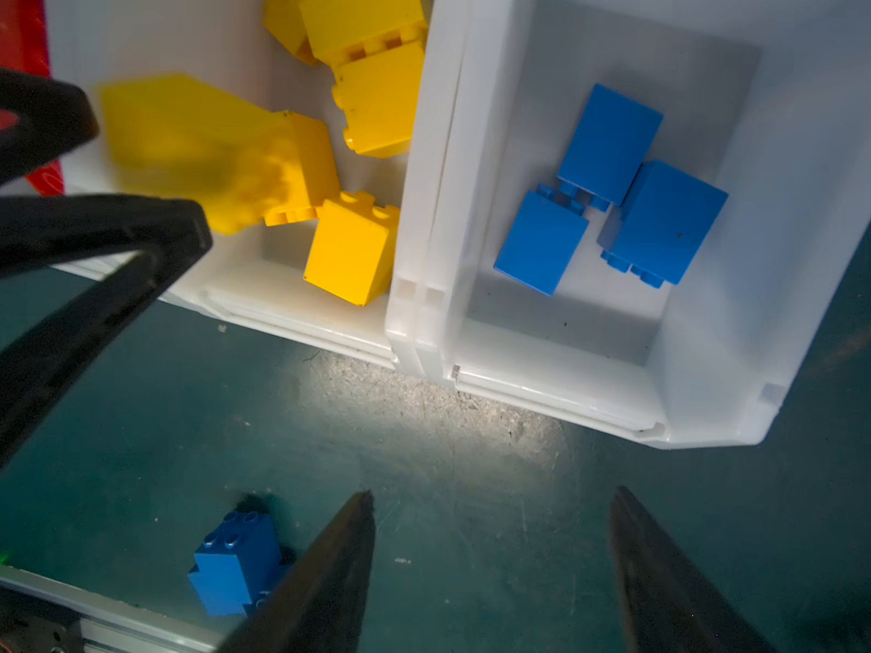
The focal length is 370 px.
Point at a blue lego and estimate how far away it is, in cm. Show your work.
Location: (234, 559)
Edge pixels: (202, 603), (274, 525)
Size in pixels = √((274 − 202)² + (603 − 525)²) = 106 px
Actual size ≈ 7.3 cm
Depth = focal length × actual size ÷ size in pixels = 370 × 7.3 ÷ 106 = 25.5 cm
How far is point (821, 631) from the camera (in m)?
0.230
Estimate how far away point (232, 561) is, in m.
0.234
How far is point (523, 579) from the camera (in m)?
0.249
